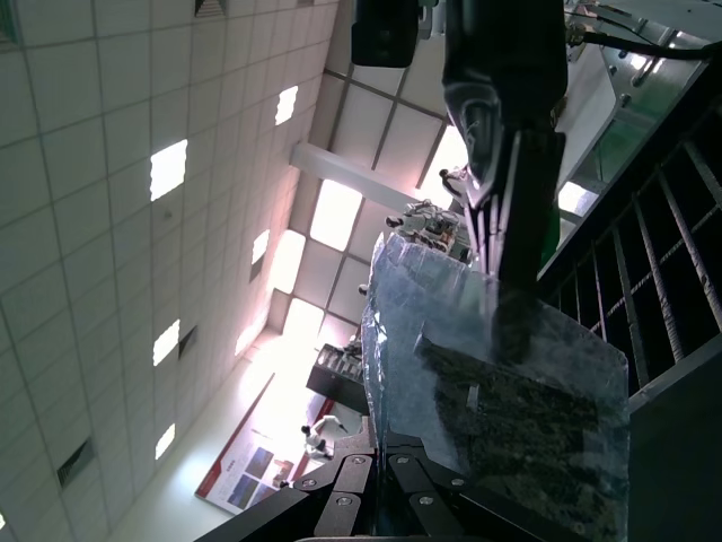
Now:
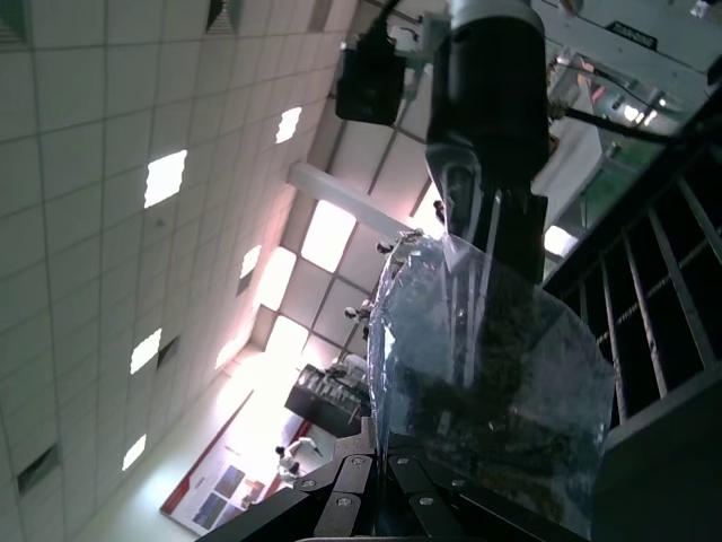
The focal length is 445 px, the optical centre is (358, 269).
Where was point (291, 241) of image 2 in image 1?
[299, 223]
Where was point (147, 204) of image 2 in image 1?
[153, 197]
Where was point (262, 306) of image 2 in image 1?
[275, 290]
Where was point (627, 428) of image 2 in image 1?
[691, 363]
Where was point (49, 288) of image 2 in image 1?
[66, 288]
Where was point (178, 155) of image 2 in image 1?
[179, 145]
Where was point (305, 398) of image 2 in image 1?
[325, 377]
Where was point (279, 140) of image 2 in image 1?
[278, 122]
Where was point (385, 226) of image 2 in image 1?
[392, 200]
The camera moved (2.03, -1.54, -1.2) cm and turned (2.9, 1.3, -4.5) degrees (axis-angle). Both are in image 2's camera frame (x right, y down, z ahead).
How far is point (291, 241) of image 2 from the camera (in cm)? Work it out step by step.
Same point in image 1: (299, 223)
Lens distortion: small
With the camera's turn undone = (299, 223) rotated by (-2.9, -1.3, 4.5) degrees = (292, 241)
Disparity in x = 292 - 291 = 1 px, too small to triangulate
Estimated depth ≈ 923.5 cm
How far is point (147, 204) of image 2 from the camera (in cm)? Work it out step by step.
Same point in image 1: (153, 197)
Lens distortion: small
With the camera's turn undone = (153, 197) rotated by (-2.9, -1.3, 4.5) degrees = (148, 203)
Disparity in x = 148 - 147 = 1 px, too small to triangulate
Estimated depth ≈ 465.5 cm
